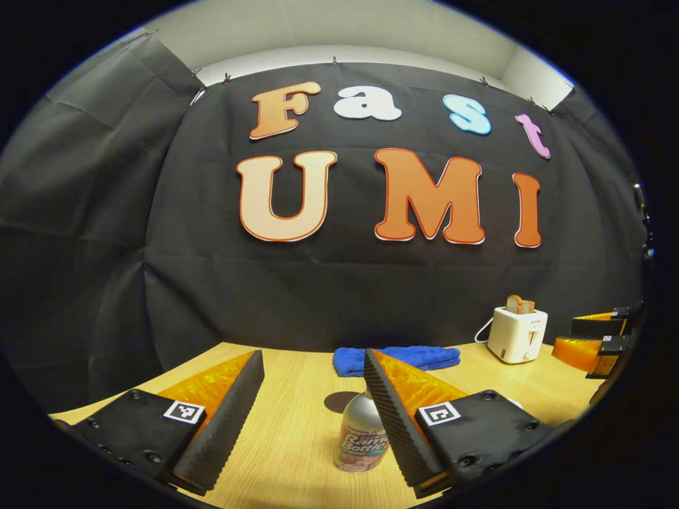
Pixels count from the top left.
Between point column 339, row 384 and point column 352, row 98, the one that lies farther from the camera is point column 352, row 98.
From the lens, point column 350, row 210 is about 58.8 cm away.
Comparing how far point column 281, row 376 and point column 461, row 124 are from the camera, the nearer is point column 281, row 376.
